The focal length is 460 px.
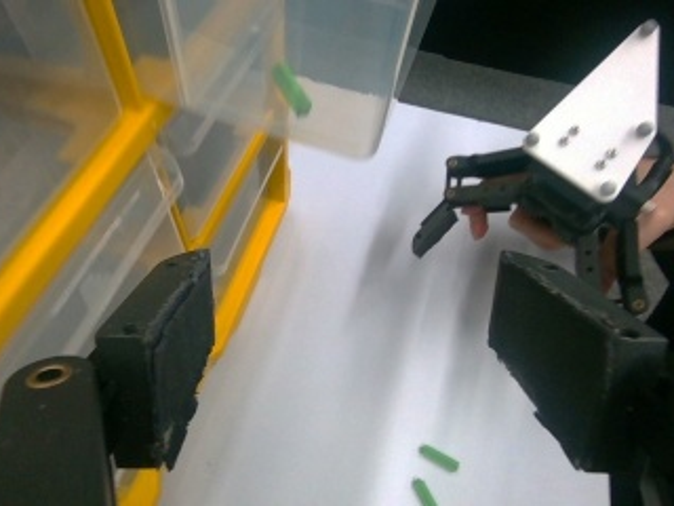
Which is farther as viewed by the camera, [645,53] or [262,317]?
[262,317]

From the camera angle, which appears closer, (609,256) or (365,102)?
(365,102)

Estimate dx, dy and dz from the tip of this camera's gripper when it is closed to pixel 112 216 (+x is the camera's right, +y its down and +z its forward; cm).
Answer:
(-8.1, -2.0, 3.9)

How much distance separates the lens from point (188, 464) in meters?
0.295

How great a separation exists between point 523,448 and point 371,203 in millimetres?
229

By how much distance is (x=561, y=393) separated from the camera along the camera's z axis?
79mm

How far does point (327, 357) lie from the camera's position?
13.52 inches

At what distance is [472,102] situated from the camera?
4.352ft

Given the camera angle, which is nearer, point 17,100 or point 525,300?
point 525,300

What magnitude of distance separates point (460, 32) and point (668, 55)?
534 mm

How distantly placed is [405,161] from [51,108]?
0.365 m

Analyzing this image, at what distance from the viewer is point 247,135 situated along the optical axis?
27.2 centimetres

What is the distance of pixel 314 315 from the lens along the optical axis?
1.184ft

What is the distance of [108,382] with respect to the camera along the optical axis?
0.220ft

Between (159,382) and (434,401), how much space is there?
0.295m

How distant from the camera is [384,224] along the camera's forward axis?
1.349 ft

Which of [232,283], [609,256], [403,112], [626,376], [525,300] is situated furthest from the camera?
[403,112]

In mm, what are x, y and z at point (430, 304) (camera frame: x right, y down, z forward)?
(75, 42, 375)

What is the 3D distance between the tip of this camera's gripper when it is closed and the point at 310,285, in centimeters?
26.2

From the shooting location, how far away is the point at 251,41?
0.131 m

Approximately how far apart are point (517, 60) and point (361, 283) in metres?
1.231

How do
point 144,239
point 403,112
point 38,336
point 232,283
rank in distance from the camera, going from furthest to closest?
point 403,112 > point 232,283 > point 144,239 > point 38,336

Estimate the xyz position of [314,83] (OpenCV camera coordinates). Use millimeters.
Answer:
(-7, -51, 137)

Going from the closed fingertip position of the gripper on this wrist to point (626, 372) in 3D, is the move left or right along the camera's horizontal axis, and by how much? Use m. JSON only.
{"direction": "right", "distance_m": 0.039}

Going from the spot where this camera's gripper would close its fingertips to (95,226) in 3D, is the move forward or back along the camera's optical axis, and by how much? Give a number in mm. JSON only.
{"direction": "forward", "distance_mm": 33}

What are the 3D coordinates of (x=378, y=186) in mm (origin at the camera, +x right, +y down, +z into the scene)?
(38, -63, 434)
